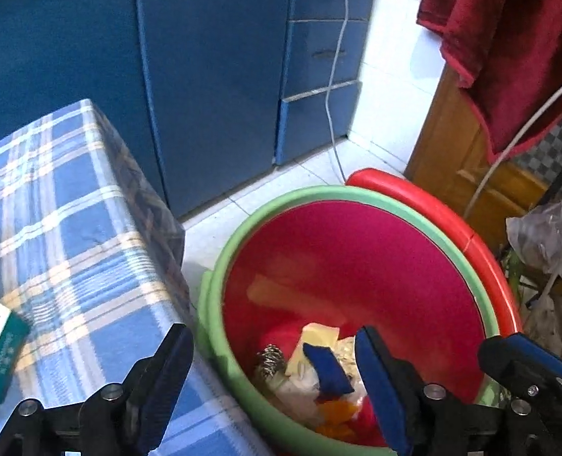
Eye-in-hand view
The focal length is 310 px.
Find a blue cloth. Give the pixel, then the depth in cm.
(x=326, y=370), 36.0 cm

Where in the image do you see a red bin, and how far from the camera (in cm)?
(x=364, y=257), 33.8 cm

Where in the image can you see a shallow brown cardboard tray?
This image doesn't seem to have a shallow brown cardboard tray in it.

whether the spot at pixel (x=272, y=238) is farther from the viewer than the spot at pixel (x=78, y=398)
Answer yes or no.
Yes.

Checking: how far is the pale yellow scrap from my camera right now?
41.8 cm.

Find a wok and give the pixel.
I don't see the wok anywhere in the frame.

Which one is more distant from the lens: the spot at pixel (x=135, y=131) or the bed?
I don't see a bed.

